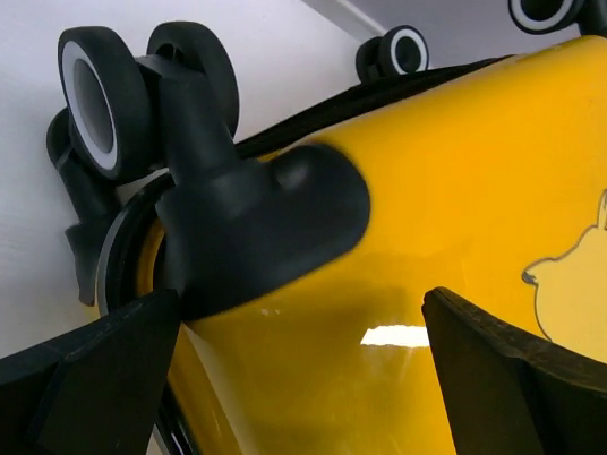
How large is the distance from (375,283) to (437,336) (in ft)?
0.098

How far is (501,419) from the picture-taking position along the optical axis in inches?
3.28

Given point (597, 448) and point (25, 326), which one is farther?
point (25, 326)

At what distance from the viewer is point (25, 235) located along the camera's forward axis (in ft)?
0.855

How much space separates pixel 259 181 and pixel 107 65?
5.9 cm

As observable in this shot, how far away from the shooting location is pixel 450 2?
17.00 inches

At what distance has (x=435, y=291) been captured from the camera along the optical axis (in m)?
0.134

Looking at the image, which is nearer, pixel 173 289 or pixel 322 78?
pixel 173 289

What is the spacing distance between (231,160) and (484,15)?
40.9cm

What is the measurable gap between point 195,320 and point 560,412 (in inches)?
4.08

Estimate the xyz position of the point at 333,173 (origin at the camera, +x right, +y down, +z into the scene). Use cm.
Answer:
(1.0, -1.8, 15.1)

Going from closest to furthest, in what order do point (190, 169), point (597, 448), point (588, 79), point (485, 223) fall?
point (597, 448) < point (190, 169) < point (485, 223) < point (588, 79)

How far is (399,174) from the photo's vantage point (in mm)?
164

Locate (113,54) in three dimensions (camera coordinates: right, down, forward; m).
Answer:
(-0.059, -0.054, 0.141)

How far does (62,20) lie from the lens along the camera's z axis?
28.1 centimetres

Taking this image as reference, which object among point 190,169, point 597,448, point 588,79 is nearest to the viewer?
point 597,448

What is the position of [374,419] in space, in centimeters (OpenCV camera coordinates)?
(2.4, 6.5, 14.7)

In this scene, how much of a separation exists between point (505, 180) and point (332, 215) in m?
0.096

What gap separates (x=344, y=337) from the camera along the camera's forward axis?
0.144m

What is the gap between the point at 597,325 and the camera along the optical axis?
231 mm

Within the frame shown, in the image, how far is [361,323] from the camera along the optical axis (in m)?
0.147

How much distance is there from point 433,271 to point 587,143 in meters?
0.138

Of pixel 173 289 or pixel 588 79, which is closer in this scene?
pixel 173 289
